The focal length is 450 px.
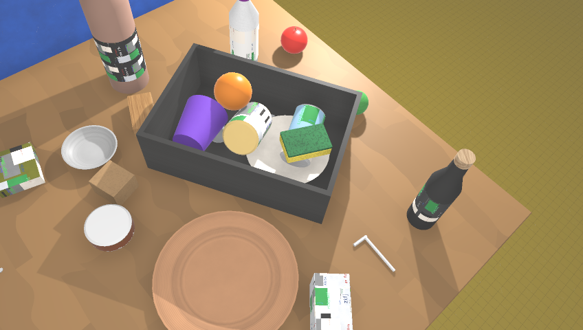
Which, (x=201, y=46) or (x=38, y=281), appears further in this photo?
(x=201, y=46)

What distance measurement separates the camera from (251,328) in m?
0.78

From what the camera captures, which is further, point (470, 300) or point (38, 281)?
point (470, 300)

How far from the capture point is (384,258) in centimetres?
87.3

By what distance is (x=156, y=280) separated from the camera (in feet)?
2.65

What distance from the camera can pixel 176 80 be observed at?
923 millimetres

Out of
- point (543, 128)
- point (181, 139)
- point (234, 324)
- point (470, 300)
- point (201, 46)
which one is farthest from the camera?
point (543, 128)

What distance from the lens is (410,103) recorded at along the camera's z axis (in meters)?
2.10

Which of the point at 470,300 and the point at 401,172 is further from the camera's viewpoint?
the point at 470,300

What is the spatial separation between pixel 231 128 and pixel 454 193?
42.8 cm

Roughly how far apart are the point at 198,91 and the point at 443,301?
69.5cm

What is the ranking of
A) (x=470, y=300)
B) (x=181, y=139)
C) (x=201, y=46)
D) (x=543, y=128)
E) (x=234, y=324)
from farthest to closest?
1. (x=543, y=128)
2. (x=470, y=300)
3. (x=201, y=46)
4. (x=181, y=139)
5. (x=234, y=324)

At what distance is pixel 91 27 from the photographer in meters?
0.89

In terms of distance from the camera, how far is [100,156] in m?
0.94

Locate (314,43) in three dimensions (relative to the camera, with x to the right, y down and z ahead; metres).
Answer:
(0.060, -0.317, 1.177)

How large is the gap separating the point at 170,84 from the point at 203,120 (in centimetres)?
11.7

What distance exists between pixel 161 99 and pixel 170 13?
1.352ft

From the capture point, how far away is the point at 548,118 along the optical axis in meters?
2.12

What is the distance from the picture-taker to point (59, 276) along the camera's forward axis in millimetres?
811

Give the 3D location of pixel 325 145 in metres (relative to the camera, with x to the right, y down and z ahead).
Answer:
(0.067, -0.038, 0.886)

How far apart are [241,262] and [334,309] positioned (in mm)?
201

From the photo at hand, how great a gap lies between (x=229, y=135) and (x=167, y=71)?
0.32 meters

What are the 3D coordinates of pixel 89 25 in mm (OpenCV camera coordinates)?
(-396, -275, 886)
